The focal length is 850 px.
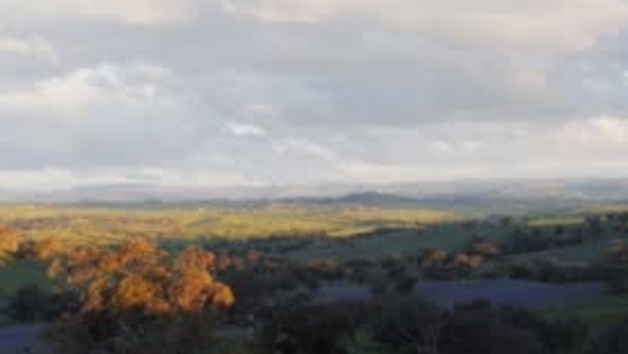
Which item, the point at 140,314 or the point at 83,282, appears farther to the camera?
the point at 83,282

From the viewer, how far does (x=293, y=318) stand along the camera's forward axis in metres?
65.9

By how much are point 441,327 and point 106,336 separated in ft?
107

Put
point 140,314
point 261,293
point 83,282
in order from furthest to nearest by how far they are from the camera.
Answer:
point 261,293 → point 83,282 → point 140,314

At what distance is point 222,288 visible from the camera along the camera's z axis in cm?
4899

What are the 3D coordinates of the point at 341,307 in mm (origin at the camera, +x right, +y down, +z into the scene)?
(2323, 10486, 69313)

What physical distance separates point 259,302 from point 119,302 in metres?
28.3

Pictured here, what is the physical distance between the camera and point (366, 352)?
262 feet

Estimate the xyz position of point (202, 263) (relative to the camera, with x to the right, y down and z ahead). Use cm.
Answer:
(-632, 506, 5152)

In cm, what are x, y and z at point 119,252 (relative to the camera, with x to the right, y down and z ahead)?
(-1151, 457, 5447)

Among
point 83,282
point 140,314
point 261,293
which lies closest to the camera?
point 140,314

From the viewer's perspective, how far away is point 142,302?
152 ft

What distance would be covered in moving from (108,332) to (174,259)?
7.26m

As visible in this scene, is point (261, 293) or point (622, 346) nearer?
point (622, 346)

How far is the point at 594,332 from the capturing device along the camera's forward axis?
71575 mm

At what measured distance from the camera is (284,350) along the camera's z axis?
2624 inches

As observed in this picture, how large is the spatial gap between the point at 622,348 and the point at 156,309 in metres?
33.3

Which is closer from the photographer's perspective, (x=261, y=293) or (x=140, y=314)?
(x=140, y=314)

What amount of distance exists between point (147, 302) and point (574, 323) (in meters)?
44.7

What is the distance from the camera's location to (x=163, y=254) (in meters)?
56.5

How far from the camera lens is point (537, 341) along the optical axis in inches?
2791

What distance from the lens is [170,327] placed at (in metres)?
45.4

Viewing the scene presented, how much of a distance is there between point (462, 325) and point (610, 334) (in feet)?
40.4
